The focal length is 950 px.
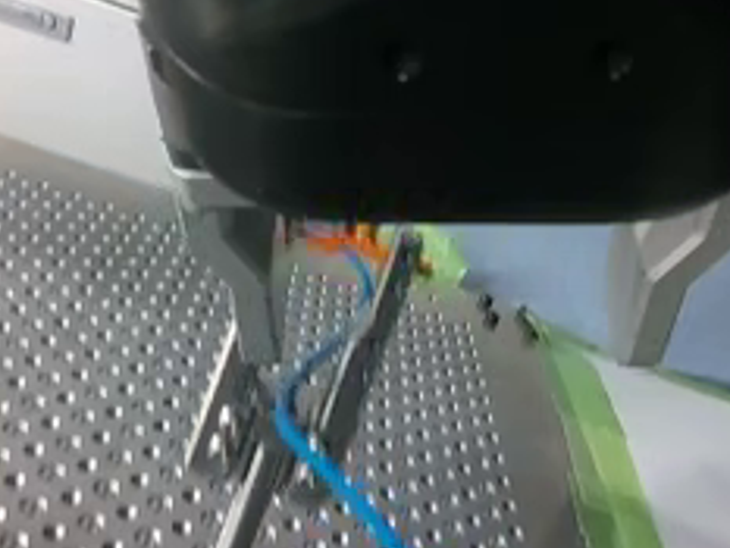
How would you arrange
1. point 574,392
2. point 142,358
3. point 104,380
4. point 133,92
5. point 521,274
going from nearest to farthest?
point 104,380, point 142,358, point 574,392, point 521,274, point 133,92

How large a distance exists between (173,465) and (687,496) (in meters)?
0.291

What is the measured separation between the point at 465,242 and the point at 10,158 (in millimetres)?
345

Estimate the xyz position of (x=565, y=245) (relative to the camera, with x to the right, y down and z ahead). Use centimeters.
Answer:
(17.5, -2.5, 82.6)

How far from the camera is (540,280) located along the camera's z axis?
0.753 meters

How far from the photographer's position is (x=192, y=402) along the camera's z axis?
42.2 cm

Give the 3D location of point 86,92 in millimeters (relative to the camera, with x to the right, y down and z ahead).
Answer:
(-319, -208, 1103)

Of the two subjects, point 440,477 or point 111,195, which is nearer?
point 440,477

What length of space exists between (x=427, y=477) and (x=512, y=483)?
47 mm

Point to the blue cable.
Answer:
(361,505)

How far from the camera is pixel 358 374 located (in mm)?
193

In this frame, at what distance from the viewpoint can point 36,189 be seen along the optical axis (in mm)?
578

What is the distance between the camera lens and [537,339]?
0.643 metres

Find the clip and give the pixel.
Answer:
(355,342)

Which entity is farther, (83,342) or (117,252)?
(117,252)

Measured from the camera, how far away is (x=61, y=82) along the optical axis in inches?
43.14

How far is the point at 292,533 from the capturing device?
14.23 inches

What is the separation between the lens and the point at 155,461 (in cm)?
37.3

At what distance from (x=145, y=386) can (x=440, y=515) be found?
0.140m
